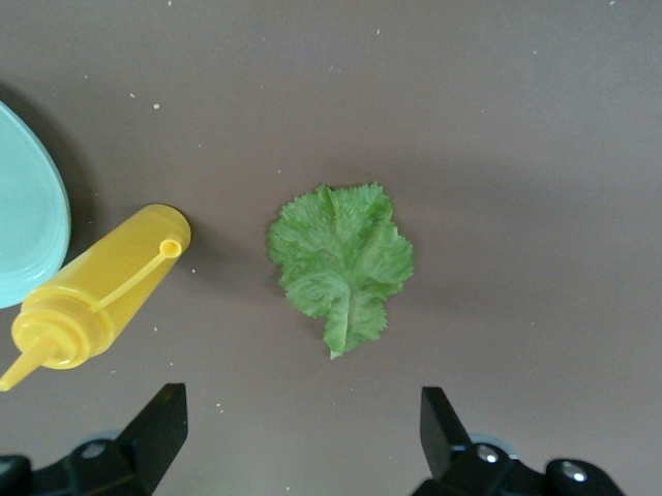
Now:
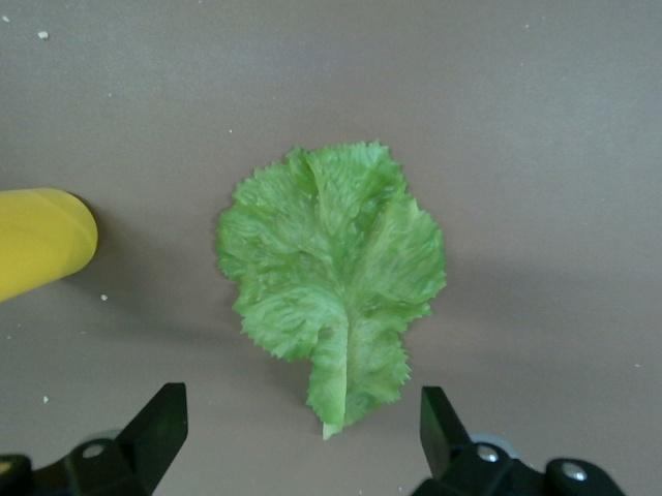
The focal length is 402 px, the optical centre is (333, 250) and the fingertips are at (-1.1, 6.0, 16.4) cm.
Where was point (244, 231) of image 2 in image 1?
[287, 237]
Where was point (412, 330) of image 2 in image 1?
[390, 297]
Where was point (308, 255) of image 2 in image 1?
[327, 252]
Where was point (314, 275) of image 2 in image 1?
[330, 263]
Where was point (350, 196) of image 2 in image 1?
[356, 222]
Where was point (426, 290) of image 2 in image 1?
[400, 278]
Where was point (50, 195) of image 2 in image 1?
[159, 210]
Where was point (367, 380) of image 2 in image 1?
[360, 326]
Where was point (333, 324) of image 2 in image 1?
[341, 295]
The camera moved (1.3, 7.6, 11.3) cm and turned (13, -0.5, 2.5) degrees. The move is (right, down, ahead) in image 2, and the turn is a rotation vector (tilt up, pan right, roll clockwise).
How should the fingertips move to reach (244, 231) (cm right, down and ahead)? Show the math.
Same point in image 1: (287, 237)
Lens distortion: small
Without the rotation = (287, 237) rotated by (-13, 0.5, -2.5) degrees = (291, 331)
Parallax in y = 331 - 231 = 100 px
Pixels from centre = 331 - 250 = 81 px
Depth = (focal length × move down - pixels from centre × move ahead) / parallax = (402 × 7.6 - 81 × 11.3) / 100 = (3055.2 - 915.3) / 100 = 2139.9 / 100 = 21.4 cm
Right of the camera = (x - centre x) × depth / focal length = (244 - 333) × 21.4 / 402 = -4.7 cm
Down from the camera = (y - centre y) × depth / focal length = (231 - 250) × 21.4 / 402 = -1.0 cm
From the fingertips = (right, down, depth) - fingertips = (-4.7, -1.0, 21.4) - (-1.1, 6.0, 16.4) = (-3.6, -7.0, 5.0) cm
Between the fingers? no
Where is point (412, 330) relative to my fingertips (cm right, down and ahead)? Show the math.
Same point in image 1: (390, 297)
Lens distortion: small
Without the rotation = (390, 297) rotated by (-13, 0.5, -2.5) degrees = (401, 391)
Parallax in y = 391 - 330 = 61 px
Pixels from centre = 391 - 250 = 141 px
Depth = (focal length × move down - pixels from centre × move ahead) / parallax = (402 × 7.6 - 141 × 11.3) / 61 = (3055.2 - 1593.3) / 61 = 1461.9 / 61 = 24.0 cm
Right of the camera = (x - centre x) × depth / focal length = (412 - 333) × 24.0 / 402 = 4.7 cm
Down from the camera = (y - centre y) × depth / focal length = (330 - 250) × 24.0 / 402 = 4.8 cm
From the fingertips = (right, down, depth) - fingertips = (4.7, 4.8, 24.0) - (-1.1, 6.0, 16.4) = (5.8, -1.2, 7.6) cm
Between the fingers? no
